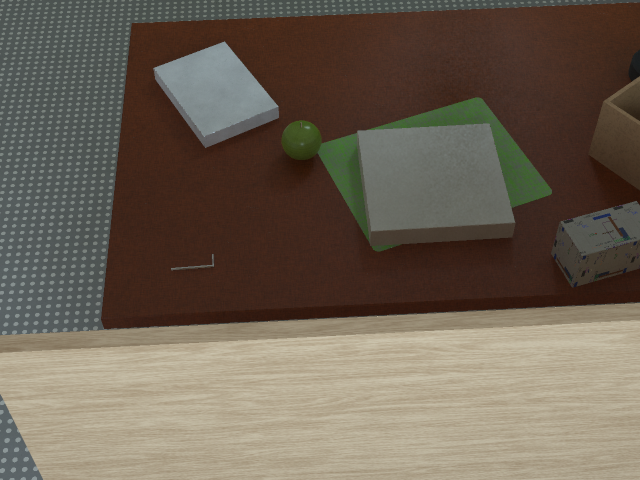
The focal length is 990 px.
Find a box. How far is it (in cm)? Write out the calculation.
Position in the image: (599, 244)
Opposite edges: (591, 213), (608, 276)
Apparent size = √((608 − 591)² + (276 − 213)²) = 65 px
Physical size ≈ 10.1 cm
Depth = focal length × physical size / apparent size = 990 × 10.1 / 65 = 153.8 cm
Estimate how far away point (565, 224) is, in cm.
146.0
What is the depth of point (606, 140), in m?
1.607
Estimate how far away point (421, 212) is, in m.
1.530
